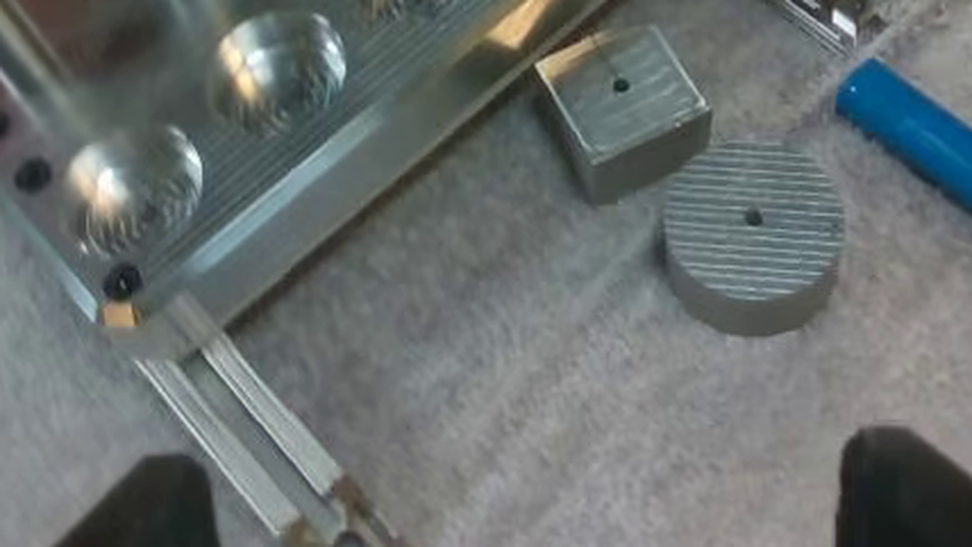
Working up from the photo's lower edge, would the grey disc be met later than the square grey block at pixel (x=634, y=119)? No
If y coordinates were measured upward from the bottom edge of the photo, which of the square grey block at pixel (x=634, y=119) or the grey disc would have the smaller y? The grey disc
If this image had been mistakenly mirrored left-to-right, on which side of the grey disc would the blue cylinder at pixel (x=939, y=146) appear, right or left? Left
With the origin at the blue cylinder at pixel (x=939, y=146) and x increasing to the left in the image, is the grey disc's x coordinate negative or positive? Positive
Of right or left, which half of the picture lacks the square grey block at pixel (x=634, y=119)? Left
